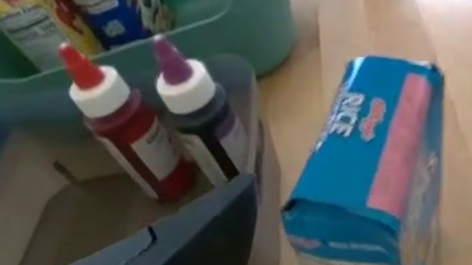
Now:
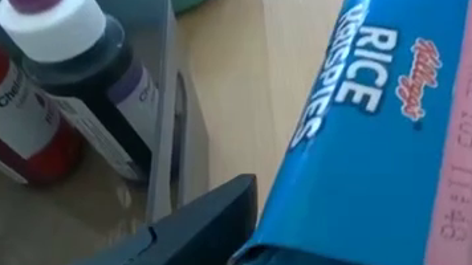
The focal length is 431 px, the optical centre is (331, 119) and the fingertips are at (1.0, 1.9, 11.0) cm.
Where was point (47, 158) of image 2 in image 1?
[172, 179]
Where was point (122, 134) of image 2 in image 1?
[222, 160]
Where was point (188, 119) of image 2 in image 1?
[265, 150]
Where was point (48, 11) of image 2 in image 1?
[184, 82]
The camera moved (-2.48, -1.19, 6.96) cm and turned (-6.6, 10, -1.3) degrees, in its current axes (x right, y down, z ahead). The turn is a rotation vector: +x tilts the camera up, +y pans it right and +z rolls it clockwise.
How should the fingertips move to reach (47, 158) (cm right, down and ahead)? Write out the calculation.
Match in image 1: (172, 179)
Lens distortion: small
With the camera's turn undone = (172, 179) rotated by (6.6, -10, 1.3) degrees = (81, 127)
Disparity in x = 81 - 47 = 34 px
Pixels from centre = 81 - 331 = -250 px
Depth = (focal length * move right - pixels from centre * move ahead) / disparity = (431 * (-2.48) - (-250) * 6.96) / 34 = (-1068.88 - (-1740)) / 34 = 671.12 / 34 = 19.7 cm
Right of the camera ~ -13.2 cm
Down from the camera ~ 1.8 cm
Offset = (right, down, depth) - fingertips = (-13.2, 1.8, 19.7) - (1.0, 1.9, 11.0) = (-14.2, -0.1, 8.7) cm
Between the fingers? no
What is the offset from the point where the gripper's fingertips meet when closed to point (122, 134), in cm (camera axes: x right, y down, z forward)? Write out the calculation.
Match in image 1: (222, 160)
Lens distortion: small
With the camera's turn undone = (222, 160) rotated by (6.6, -10, 1.3) degrees = (138, 108)
Disparity in y = 108 - 134 = -26 px
Pixels from centre = 108 - 119 = -11 px
Depth = (focal length * move down - pixels from centre * move ahead) / disparity = (431 * (-1.19) - (-11) * 6.96) / (-26) = (-512.89 - (-76.56)) / (-26) = -436.33 / (-26) = 16.8 cm
Right of the camera = (x - centre x) * depth / focal length = (122 - 331) * 16.8 / 431 = -8.1 cm
Down from the camera = (y - centre y) * depth / focal length = (134 - 119) * 16.8 / 431 = 0.6 cm
Offset = (right, down, depth) - fingertips = (-8.1, 0.6, 16.8) - (1.0, 1.9, 11.0) = (-9.1, -1.3, 5.8) cm
Between the fingers? no
